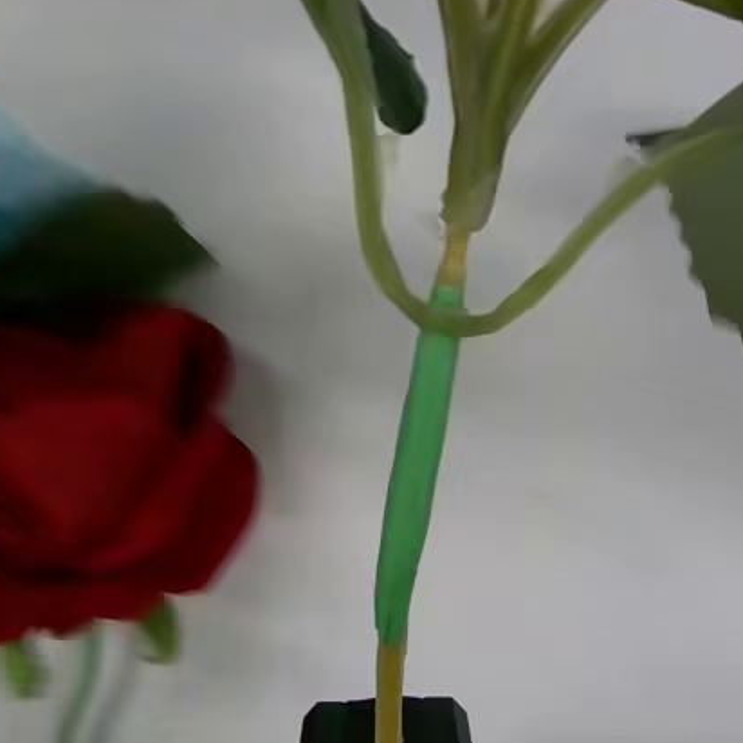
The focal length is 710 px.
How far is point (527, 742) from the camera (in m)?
0.187
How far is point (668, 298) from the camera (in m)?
0.192
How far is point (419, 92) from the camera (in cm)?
20.7
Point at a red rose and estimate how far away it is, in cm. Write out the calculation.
Location: (60, 484)
Opposite edges: (81, 338), (109, 618)
Apparent size = √((109 - 81)² + (618 - 338)²) = 281 px
Actual size ≈ 6.2 cm
Depth = focal length · actual size / apparent size = 710 · 6.2 / 281 = 15.7 cm
